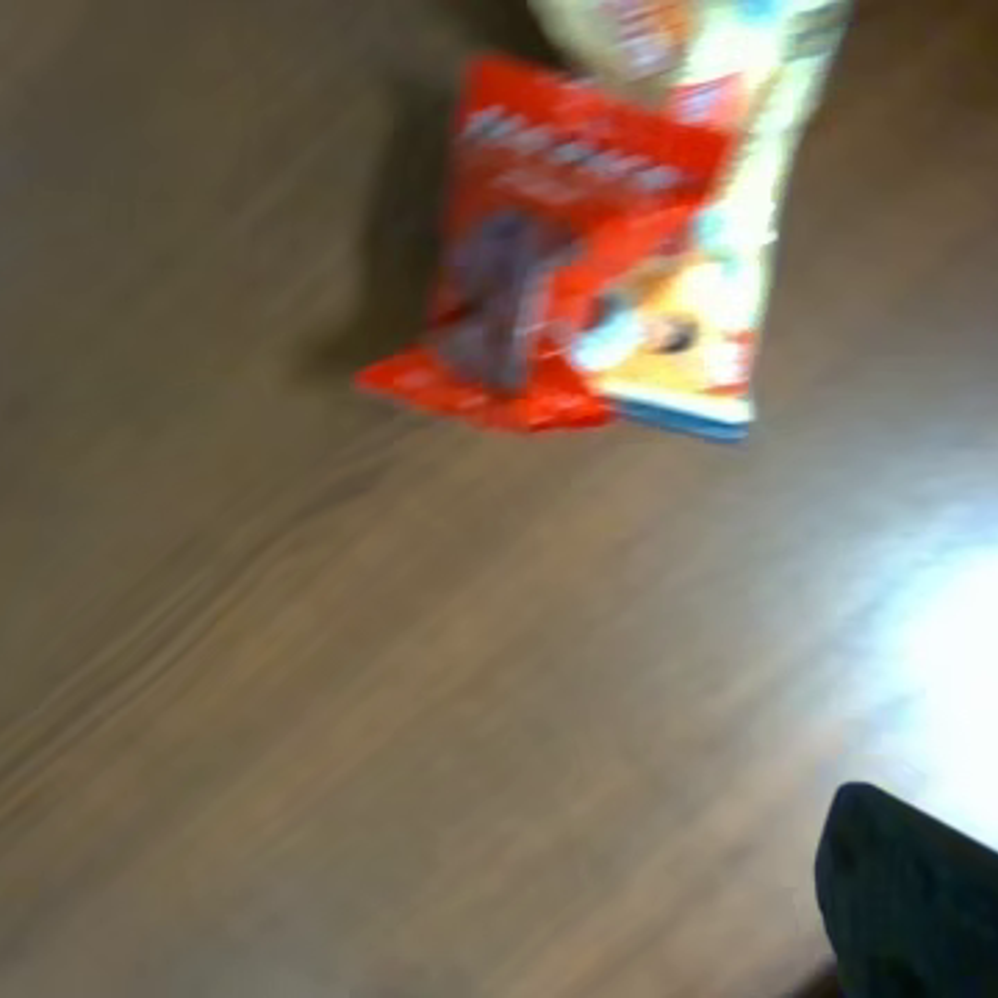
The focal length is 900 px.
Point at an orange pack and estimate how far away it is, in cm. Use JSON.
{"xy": [580, 184], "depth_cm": 35.3}
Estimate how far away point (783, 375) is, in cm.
41.4
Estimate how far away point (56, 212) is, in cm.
45.2
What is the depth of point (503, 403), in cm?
35.0
